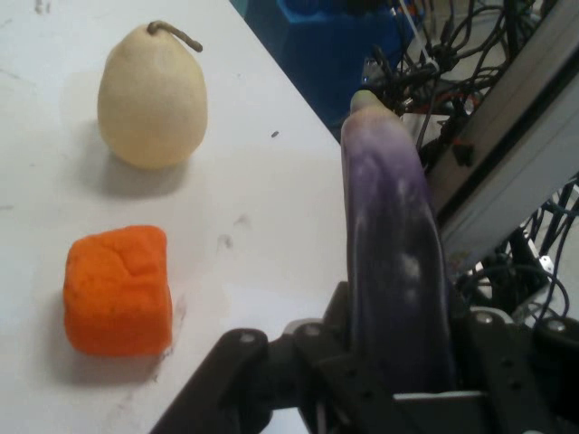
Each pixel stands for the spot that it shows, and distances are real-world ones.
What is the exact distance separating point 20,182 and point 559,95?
0.442m

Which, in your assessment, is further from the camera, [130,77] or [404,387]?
[130,77]

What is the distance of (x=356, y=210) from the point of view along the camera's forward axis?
0.557 ft

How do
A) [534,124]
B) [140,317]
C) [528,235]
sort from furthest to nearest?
[528,235] > [534,124] > [140,317]

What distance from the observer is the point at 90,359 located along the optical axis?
28.2 centimetres

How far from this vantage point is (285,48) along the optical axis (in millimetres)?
951

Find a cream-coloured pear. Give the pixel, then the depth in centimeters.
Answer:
(152, 95), 30.5 centimeters

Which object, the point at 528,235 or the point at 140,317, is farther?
the point at 528,235

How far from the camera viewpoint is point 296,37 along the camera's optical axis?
3.079ft

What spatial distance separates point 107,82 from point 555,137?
0.421 m

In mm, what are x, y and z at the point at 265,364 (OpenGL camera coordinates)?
(-6, -37, -137)

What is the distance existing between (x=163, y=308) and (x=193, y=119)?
0.395 ft

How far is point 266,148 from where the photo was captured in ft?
1.319

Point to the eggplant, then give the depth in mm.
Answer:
[393, 253], 160 mm

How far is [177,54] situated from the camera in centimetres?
31.3

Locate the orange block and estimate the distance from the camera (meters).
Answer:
(117, 288), 0.253 meters

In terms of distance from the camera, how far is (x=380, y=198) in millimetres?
169

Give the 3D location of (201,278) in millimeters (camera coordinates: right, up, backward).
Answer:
(-53, -37, -326)

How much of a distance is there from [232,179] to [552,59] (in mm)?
316

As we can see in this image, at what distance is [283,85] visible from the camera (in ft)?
1.473
